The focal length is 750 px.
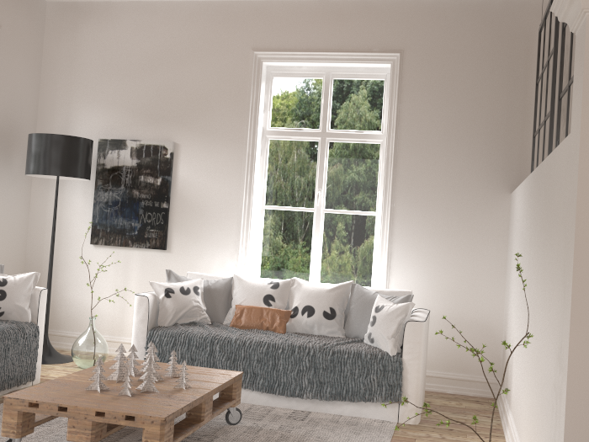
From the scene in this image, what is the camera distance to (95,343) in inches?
220

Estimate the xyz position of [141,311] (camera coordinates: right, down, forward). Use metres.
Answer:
(-1.03, 0.61, 5.02)

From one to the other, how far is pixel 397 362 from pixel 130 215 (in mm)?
2754

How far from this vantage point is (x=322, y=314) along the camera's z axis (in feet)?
16.8

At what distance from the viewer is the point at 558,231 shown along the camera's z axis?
2784 millimetres

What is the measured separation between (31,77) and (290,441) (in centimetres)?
407

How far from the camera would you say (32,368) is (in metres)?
4.88

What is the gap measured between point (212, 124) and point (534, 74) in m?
2.57

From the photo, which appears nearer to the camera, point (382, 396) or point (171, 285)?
point (382, 396)

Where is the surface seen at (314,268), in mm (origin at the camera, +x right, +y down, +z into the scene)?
(162, 386, 6131)

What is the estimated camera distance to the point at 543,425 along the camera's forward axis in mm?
2903

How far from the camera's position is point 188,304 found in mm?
5182

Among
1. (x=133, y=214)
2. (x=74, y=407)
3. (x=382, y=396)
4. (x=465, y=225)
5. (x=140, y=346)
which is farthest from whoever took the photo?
(x=133, y=214)

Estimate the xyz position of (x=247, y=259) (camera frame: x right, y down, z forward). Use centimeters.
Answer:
(-38, 32, 610)

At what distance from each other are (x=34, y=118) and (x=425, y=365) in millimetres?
3945

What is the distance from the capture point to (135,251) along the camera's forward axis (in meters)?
6.29

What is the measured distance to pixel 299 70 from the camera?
20.4 ft

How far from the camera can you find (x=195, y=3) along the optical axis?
6.25 metres

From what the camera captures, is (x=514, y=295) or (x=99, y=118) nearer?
(x=514, y=295)

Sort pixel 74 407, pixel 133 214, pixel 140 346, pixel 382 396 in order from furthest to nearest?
pixel 133 214 → pixel 140 346 → pixel 382 396 → pixel 74 407

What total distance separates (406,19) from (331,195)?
4.99 ft

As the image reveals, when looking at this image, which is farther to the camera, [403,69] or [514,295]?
[403,69]

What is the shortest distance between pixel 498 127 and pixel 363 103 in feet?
3.62
